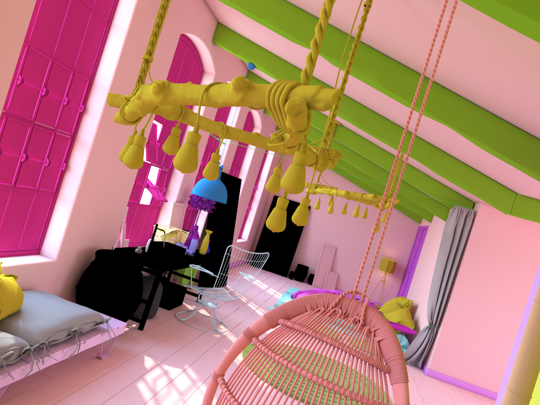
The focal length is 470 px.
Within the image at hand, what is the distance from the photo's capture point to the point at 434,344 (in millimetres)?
7631

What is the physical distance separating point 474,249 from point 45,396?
6.43 metres

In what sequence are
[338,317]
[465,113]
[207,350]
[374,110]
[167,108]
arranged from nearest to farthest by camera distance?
[338,317] < [167,108] < [465,113] < [207,350] < [374,110]

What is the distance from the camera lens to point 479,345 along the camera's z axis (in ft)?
24.4

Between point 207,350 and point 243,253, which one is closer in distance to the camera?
point 207,350

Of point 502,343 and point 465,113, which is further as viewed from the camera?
point 502,343

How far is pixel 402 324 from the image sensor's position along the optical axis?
9.19 m

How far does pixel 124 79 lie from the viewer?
4806 millimetres

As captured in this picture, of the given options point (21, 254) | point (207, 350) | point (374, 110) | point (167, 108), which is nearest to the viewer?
point (167, 108)

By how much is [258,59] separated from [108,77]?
2504 mm

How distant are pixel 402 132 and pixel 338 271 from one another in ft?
26.8

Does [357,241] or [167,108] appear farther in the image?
[357,241]

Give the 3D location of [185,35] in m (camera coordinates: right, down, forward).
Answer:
(-1.13, -2.30, 6.25)

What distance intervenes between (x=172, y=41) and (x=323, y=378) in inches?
193

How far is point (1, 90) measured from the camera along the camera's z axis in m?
3.34

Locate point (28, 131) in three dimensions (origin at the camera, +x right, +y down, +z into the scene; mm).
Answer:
(-2073, -660, 4019)

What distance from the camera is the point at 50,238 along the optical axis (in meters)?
4.65

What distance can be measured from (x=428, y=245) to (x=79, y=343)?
893 centimetres

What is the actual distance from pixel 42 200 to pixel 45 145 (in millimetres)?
552

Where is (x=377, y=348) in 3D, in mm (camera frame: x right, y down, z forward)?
(385, 501, 1668)

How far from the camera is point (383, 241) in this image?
44.7 ft

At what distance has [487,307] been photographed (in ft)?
24.4

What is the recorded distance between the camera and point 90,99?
4.64 metres
